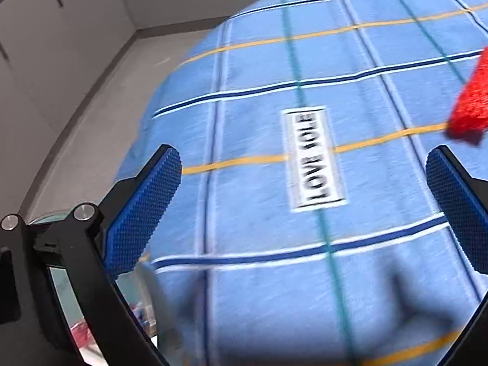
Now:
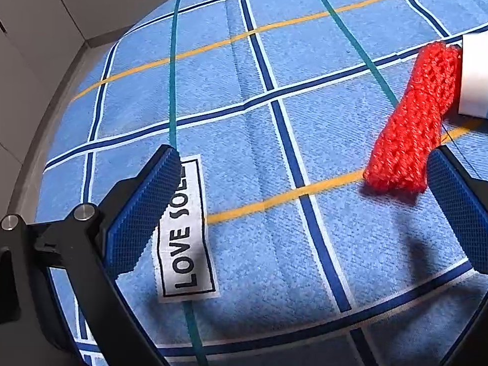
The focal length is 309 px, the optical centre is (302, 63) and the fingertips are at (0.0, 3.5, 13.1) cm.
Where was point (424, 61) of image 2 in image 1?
[486, 54]
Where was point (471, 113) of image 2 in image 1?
out of view
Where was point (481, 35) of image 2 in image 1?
out of view
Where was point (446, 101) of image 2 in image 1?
out of view
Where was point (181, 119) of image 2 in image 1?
[304, 81]
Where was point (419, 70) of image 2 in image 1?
[483, 59]
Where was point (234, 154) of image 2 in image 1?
[351, 107]
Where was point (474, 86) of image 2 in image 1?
out of view
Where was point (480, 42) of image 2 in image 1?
out of view
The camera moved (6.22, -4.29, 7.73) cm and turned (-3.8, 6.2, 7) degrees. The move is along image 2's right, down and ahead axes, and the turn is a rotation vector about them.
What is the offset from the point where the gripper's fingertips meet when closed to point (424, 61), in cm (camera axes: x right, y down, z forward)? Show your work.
Same point in image 1: (486, 54)
Lens distortion: too large to triangulate
Depth ≈ 18.4 cm
Right of the camera ≈ 7.7 cm
Down from the camera ≈ -0.1 cm
From the fingertips = (right, down, depth) - fingertips = (7.7, -0.1, 18.4) - (0.0, 3.5, 13.1) = (7.7, -3.6, 5.3) cm
Between the fingers? no
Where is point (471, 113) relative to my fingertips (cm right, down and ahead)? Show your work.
Same point in image 1: out of view, so can't triangulate
Depth ≈ 16.5 cm
Right of the camera ≈ 10.2 cm
Down from the camera ≈ 3.0 cm
From the fingertips = (right, down, depth) - fingertips = (10.2, 3.0, 16.5) - (0.0, 3.5, 13.1) = (10.2, -0.5, 3.4) cm
Between the fingers? no
